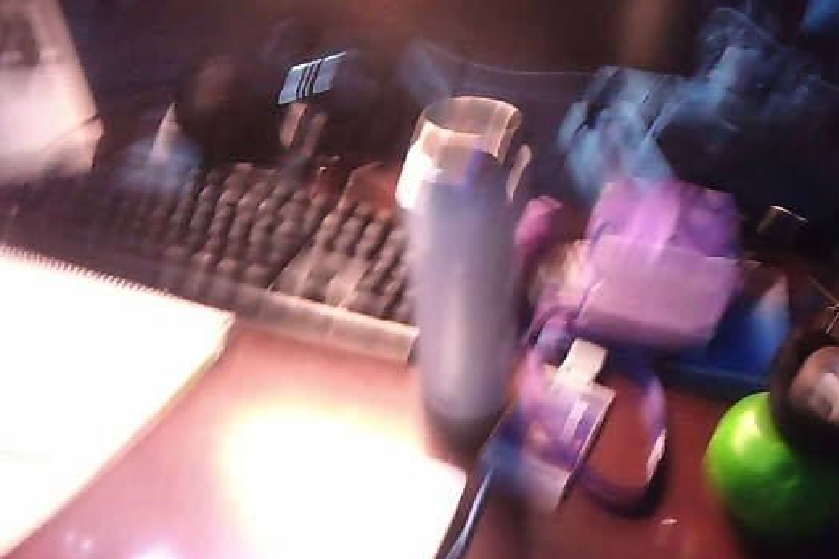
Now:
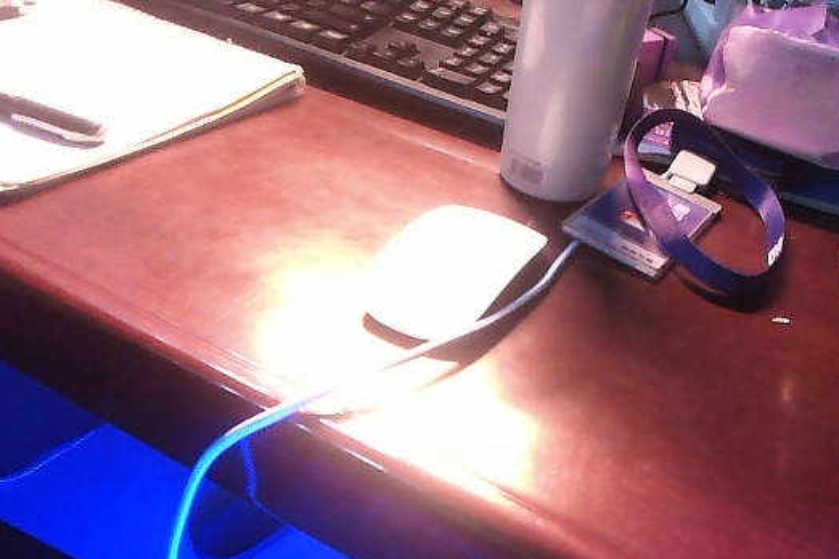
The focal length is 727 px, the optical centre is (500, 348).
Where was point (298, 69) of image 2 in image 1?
[231, 316]
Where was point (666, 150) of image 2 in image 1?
[563, 333]
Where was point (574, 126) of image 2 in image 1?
[476, 368]
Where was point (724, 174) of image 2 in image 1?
[615, 354]
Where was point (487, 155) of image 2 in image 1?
[409, 375]
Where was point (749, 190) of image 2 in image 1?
[638, 371]
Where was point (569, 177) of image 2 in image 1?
[480, 396]
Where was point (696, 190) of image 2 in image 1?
[592, 378]
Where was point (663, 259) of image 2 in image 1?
[567, 473]
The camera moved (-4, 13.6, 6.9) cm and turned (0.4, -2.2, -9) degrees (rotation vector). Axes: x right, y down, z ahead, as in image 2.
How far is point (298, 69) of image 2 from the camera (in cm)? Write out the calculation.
In image 1: (231, 316)
Lens distortion: small
Corrected for the turn = (231, 316) rotated by (-0.4, 2.2, 9) degrees = (270, 283)
Parallax in y = 283 - 69 = 214 px
Pixels from centre = 283 - 348 = -65 px
Depth = (focal length * move down - pixels from centre * move ahead) / parallax = (727 * 13.6 - (-65) * 6.9) / 214 = (9887.2 - (-448.5)) / 214 = 10335.7 / 214 = 48.3 cm
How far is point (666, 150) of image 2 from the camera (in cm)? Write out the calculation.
In image 1: (563, 333)
Lens distortion: small
Corrected for the turn = (563, 333) rotated by (-0.4, 2.2, 9) degrees = (592, 350)
Parallax in y = 350 - 150 = 200 px
Pixels from centre = 350 - 348 = 2 px
Depth = (focal length * move down - pixels from centre * move ahead) / parallax = (727 * 13.6 - 2 * 6.9) / 200 = (9887.2 - 13.8) / 200 = 9873.4 / 200 = 49.4 cm
